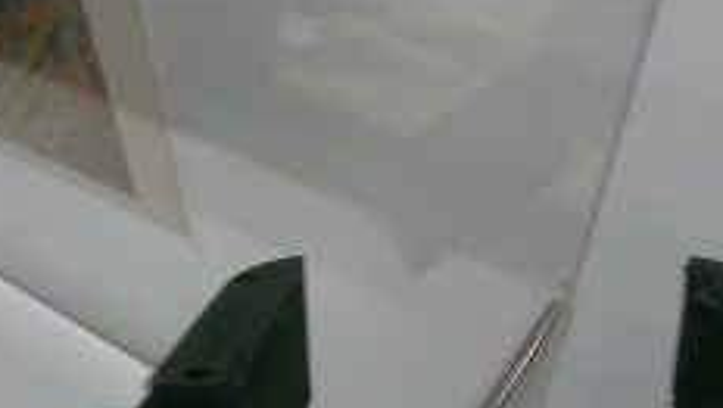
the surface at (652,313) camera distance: 0.167 m.
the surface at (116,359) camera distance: 0.178 m.
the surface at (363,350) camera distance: 0.172 m.
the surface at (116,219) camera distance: 0.216 m.
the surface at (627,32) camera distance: 0.249 m.
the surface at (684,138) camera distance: 0.210 m.
